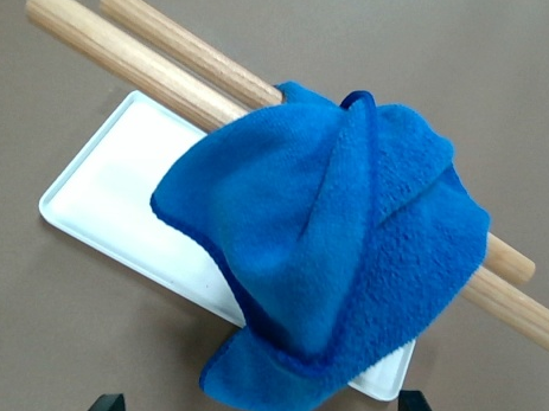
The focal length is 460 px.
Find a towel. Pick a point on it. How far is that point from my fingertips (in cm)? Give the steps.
Where the fingertips would meet: at (264, 401), depth: about 16.4 cm
Towel: at (338, 222), depth: about 14.0 cm
Ahead = object depth - fingertip depth = 14.0 - 16.4 = -2.4 cm
Right of the fingertips: about 2.4 cm
Down from the fingertips: about -6.4 cm
Straight-line distance = sqrt(ahead^2 + right^2 + down^2) = sqrt((-2.4)^2 + 2.4^2 + (-6.4)^2) = 7.2 cm
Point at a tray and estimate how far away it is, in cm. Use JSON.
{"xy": [97, 199], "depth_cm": 27.3}
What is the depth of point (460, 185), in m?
0.187
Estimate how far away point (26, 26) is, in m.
0.300
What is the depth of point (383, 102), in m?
0.374
